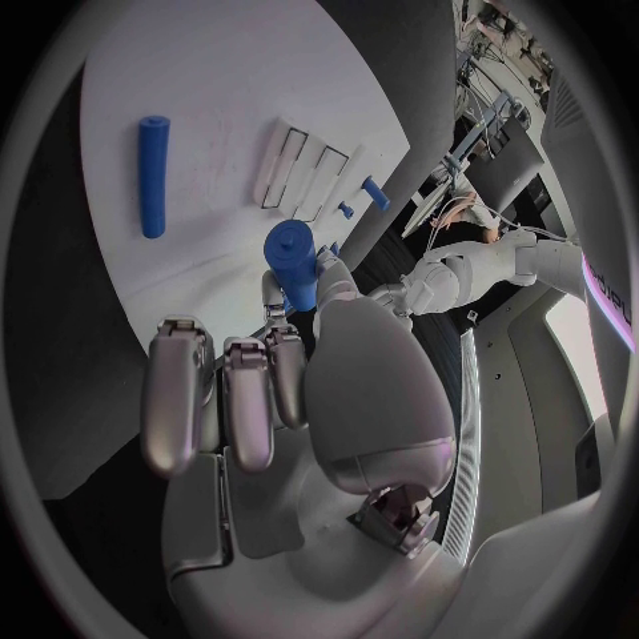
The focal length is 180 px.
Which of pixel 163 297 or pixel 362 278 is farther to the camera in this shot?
pixel 362 278

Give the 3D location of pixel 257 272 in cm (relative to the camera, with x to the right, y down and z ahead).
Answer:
(-7.2, -4.7, 21.7)

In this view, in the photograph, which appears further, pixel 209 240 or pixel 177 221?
pixel 209 240

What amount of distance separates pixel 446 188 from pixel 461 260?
134.3 centimetres

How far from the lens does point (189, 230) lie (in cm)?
10.3

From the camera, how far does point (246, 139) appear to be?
0.086 metres

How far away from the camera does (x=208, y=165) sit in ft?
0.266

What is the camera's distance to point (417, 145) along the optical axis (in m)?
0.258

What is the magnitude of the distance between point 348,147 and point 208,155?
14.1cm

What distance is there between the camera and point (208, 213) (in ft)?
0.348

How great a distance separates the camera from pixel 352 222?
1.054 ft

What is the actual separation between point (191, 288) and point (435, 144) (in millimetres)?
553

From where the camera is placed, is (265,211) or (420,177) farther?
(420,177)

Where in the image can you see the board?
(201, 80)

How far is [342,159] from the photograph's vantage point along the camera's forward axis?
136mm

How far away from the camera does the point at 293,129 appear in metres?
0.090

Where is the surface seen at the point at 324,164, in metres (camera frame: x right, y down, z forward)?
(0.008, -0.104, 0.129)

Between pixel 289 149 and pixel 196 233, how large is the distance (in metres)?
0.082
